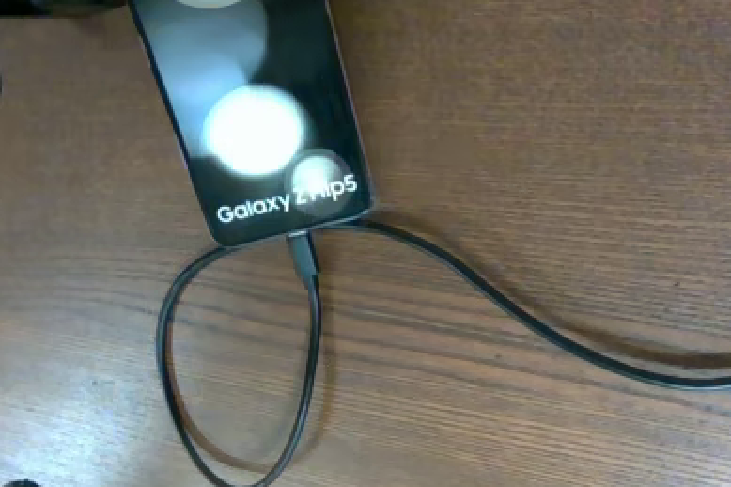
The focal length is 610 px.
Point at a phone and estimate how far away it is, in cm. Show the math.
Pixel: (233, 23)
Edge pixels: (168, 108), (341, 66)
Apparent size = sqrt((341 - 168)**2 + (108 - 66)**2) = 178 px
Physical size ~ 7.4 cm
Depth = focal length * physical size / apparent size = 610 * 7.4 / 178 = 25.4 cm
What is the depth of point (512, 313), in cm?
24.2
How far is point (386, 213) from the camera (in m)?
0.26
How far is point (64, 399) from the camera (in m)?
0.35
